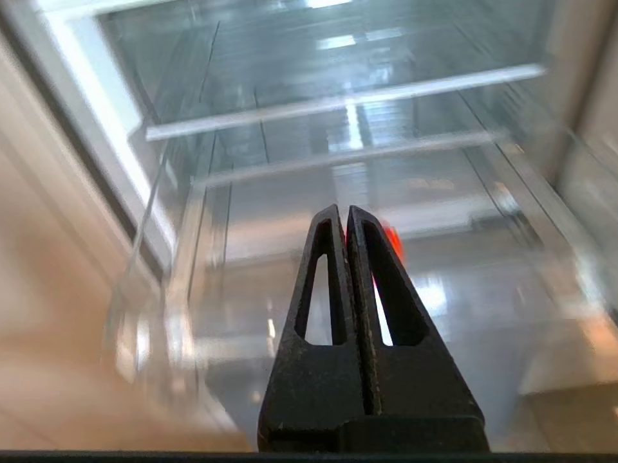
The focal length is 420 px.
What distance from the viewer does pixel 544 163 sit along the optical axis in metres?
0.492

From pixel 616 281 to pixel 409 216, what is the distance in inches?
10.48

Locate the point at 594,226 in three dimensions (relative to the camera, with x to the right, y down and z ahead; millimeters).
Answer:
(293, -6, 422)

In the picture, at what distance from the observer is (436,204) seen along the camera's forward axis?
609 millimetres

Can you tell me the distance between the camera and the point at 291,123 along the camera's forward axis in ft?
1.891

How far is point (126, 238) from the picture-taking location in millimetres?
601

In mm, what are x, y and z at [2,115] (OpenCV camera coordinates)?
(-347, -131, 465)

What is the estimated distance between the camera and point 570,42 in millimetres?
411

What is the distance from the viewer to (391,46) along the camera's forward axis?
1.649 feet

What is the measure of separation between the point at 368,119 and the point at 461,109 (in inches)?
5.26

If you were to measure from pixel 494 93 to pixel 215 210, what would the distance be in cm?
42.2

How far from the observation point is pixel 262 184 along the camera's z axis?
0.617 m

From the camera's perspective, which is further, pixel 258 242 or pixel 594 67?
pixel 258 242

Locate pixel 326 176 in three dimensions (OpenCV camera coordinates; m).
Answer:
(0.027, -0.084, 0.634)

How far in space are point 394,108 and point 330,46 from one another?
0.453ft

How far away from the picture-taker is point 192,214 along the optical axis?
59.9 cm

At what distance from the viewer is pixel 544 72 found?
0.466 metres

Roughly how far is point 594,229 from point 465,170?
0.723ft

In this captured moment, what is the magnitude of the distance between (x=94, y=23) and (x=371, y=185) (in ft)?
1.324

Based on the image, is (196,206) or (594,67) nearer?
(594,67)
